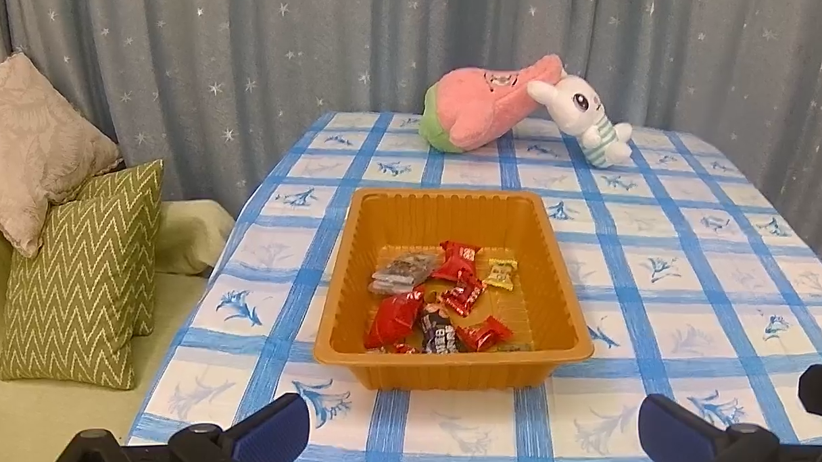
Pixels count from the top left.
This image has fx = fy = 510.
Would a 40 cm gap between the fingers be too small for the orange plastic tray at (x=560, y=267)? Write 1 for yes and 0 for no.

0

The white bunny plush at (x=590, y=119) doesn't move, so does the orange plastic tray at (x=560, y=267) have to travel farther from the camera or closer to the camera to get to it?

Farther

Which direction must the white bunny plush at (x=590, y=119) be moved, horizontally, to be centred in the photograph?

Left

